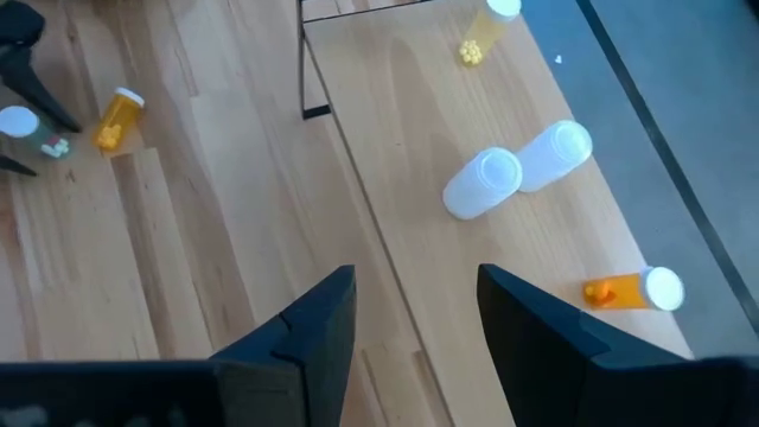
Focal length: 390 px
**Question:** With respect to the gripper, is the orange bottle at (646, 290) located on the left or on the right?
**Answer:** Right, no doubt.

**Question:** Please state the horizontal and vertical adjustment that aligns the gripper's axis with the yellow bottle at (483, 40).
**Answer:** Go 6.4 cm right and 7.7 cm up.

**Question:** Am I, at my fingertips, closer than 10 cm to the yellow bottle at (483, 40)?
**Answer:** No

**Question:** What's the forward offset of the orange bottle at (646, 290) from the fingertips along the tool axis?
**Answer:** 10.6 cm from the fingertips.

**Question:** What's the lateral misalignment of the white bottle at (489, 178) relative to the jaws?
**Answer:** Maybe 5.0 cm right.

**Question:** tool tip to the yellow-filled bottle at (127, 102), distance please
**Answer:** My estimate: 41.0 cm.

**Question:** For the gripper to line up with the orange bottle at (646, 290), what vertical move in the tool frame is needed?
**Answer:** Looks like 6.9 cm down.

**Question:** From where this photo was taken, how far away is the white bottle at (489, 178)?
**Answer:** 23.0 cm from the camera.

